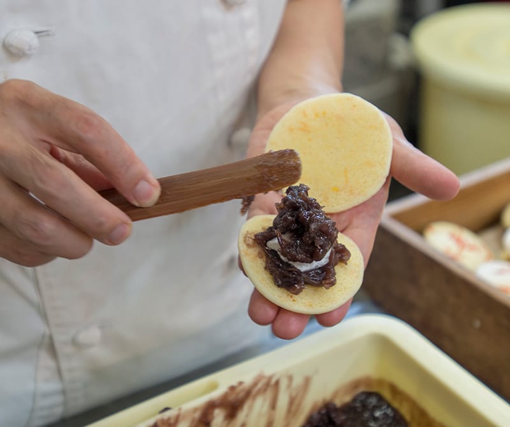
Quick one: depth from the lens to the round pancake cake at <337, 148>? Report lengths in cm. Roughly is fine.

Approximately 55 centimetres.

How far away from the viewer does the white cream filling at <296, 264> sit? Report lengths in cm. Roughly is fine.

Close to 52 centimetres.

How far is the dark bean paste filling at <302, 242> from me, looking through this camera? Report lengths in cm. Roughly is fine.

Maybe 51 centimetres.

